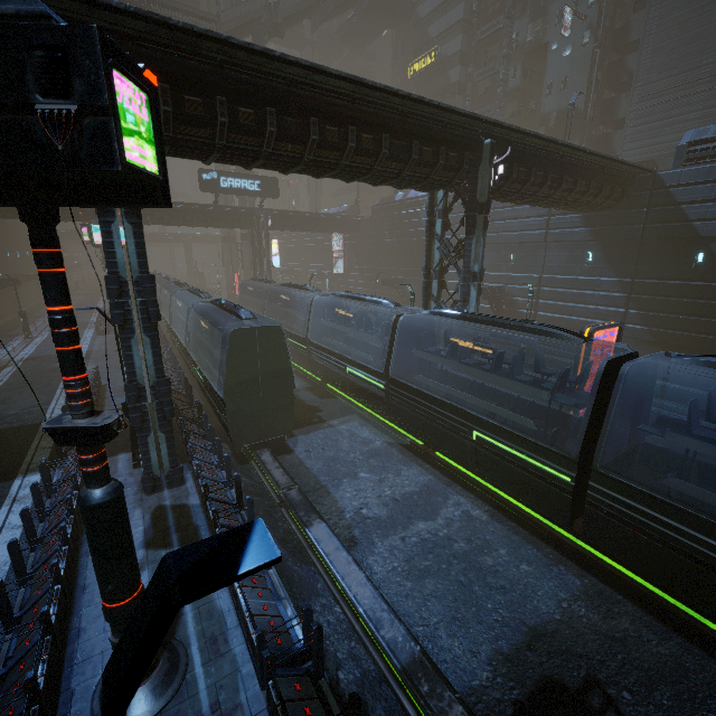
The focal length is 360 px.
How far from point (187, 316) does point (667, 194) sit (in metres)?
29.1

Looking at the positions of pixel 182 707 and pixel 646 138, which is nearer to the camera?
pixel 182 707

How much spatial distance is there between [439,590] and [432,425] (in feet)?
18.8

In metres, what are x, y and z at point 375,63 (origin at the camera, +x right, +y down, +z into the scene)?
(3.01, -51.23, 62.22)

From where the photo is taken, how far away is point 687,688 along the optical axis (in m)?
7.18

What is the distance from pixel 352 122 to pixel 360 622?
14.0m

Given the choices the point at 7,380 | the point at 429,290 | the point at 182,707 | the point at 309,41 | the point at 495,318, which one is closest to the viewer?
the point at 182,707

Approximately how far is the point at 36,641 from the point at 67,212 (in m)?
35.6

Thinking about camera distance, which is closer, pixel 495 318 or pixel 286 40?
pixel 495 318

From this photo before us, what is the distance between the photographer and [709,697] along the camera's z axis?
23.1ft

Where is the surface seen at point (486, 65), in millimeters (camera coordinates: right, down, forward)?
(15084, -34450, 42156)

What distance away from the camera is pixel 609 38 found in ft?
111

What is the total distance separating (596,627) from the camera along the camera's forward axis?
27.5 ft

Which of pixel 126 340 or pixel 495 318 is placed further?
pixel 495 318

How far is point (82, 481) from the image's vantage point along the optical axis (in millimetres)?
10938

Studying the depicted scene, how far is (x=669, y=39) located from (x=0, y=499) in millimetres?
48027

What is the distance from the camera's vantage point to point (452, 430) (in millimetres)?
12906

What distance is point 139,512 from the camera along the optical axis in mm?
10414

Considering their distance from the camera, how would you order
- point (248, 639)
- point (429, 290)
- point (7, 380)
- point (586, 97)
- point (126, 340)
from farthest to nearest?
point (586, 97)
point (7, 380)
point (429, 290)
point (126, 340)
point (248, 639)

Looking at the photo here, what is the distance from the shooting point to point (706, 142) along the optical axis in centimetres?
1914

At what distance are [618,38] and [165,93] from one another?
4324 cm

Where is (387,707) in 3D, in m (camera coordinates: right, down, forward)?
(0.56, 6.58, 6.74)

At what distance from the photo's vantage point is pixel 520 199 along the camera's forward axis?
18516mm
